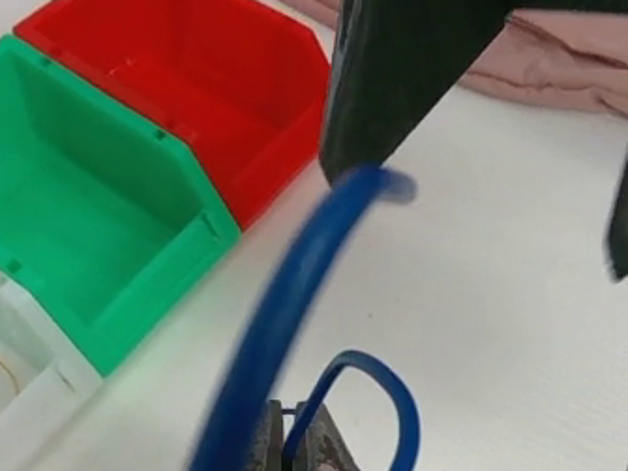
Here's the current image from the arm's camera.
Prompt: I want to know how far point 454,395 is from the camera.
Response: 47.2 cm

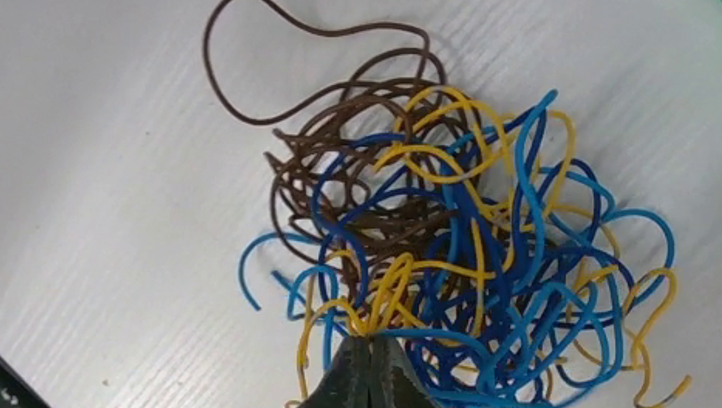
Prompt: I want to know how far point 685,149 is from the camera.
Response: 19.2 cm

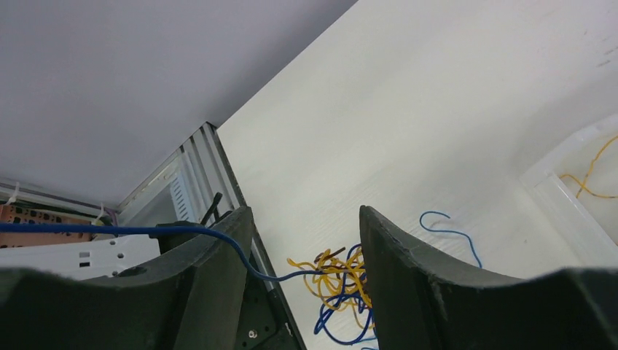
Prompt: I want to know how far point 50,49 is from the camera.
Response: 42.6 cm

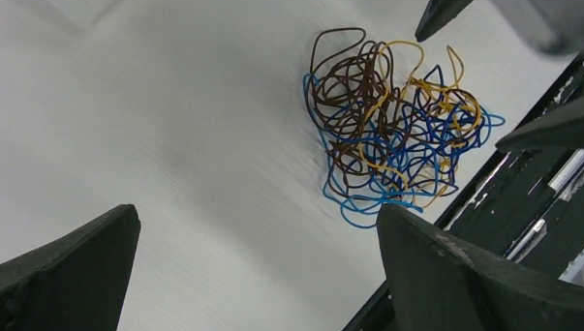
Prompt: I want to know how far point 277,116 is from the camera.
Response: 32.1 cm

